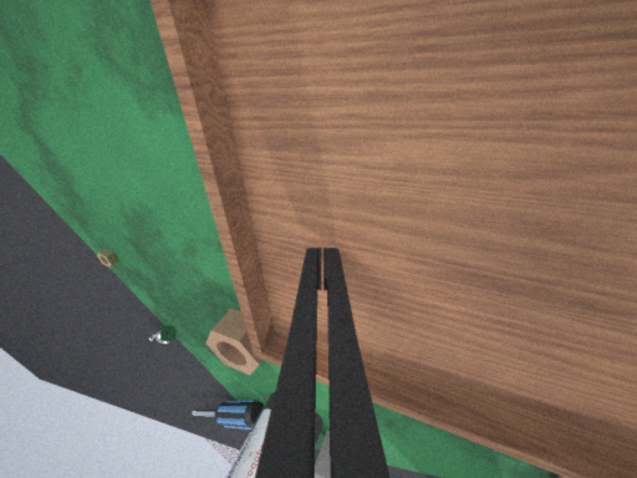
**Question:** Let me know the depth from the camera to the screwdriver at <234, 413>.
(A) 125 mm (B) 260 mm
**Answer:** (B) 260 mm

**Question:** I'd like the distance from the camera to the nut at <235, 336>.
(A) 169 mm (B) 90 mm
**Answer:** (A) 169 mm

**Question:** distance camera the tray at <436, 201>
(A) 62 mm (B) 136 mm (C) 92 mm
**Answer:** (C) 92 mm

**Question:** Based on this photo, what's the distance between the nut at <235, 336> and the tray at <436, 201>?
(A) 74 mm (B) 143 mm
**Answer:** (B) 143 mm

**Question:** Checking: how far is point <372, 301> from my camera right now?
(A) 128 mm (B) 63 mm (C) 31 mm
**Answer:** (A) 128 mm

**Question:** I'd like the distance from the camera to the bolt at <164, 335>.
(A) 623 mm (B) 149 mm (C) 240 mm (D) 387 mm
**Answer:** (C) 240 mm

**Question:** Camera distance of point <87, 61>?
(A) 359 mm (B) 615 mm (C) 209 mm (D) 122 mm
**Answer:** (D) 122 mm

